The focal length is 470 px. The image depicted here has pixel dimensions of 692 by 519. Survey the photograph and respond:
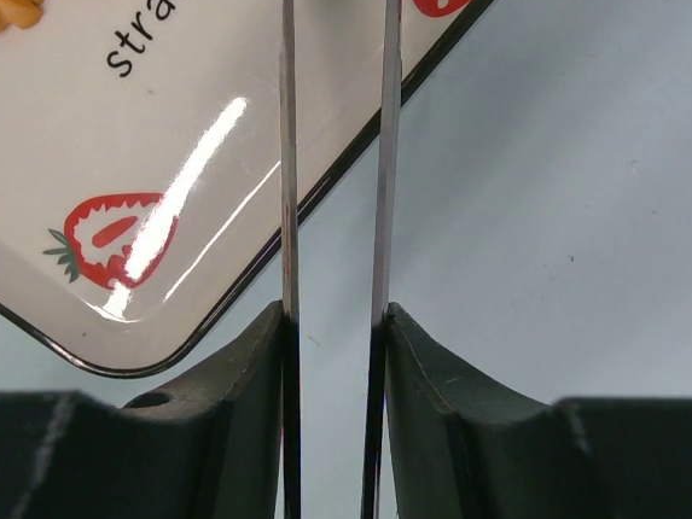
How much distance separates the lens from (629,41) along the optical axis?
205 millimetres

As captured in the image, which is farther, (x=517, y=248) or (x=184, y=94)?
(x=517, y=248)

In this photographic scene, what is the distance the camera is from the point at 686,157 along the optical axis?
0.720ft

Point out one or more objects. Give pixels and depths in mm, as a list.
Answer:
- tray [68,147]: 211 mm

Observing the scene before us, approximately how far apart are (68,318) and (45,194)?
0.060m

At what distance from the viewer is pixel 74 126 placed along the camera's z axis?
0.684 ft

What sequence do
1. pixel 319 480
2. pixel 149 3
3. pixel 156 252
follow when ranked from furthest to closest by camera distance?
pixel 319 480 → pixel 156 252 → pixel 149 3

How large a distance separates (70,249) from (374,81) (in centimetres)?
16.4

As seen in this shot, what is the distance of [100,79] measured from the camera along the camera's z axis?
20.3 cm

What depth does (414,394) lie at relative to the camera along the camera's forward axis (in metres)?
0.088

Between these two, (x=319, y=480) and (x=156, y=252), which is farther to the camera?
(x=319, y=480)

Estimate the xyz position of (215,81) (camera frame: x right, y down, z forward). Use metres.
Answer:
(-0.057, -0.078, 0.204)

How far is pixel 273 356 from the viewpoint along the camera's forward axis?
0.111 meters

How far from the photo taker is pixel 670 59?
207 millimetres

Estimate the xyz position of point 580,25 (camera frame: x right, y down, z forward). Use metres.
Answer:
(0.101, -0.101, 0.203)

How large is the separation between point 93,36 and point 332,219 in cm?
13.0

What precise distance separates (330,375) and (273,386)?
0.466 feet

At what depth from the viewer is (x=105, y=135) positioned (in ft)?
0.689
